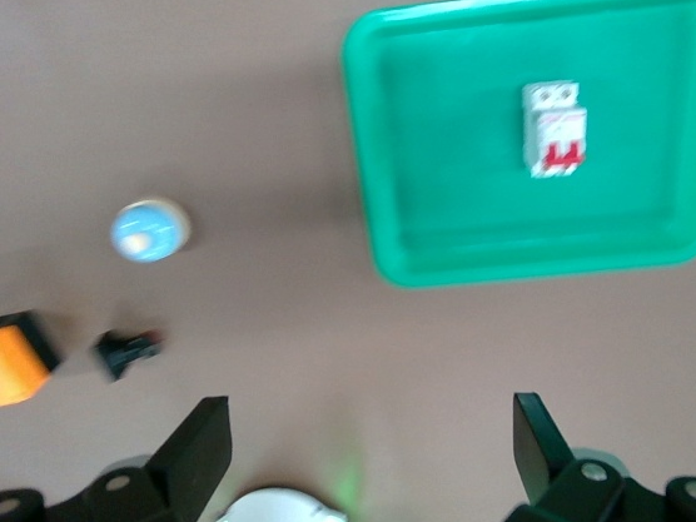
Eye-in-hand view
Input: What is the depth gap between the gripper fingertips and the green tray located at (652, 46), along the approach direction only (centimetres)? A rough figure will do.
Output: The green tray located at (652, 46): 27cm.
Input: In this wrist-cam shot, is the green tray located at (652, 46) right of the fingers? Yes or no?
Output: Yes.
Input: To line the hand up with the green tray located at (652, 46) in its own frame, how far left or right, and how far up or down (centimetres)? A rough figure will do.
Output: It's 23cm to the right and 19cm up.
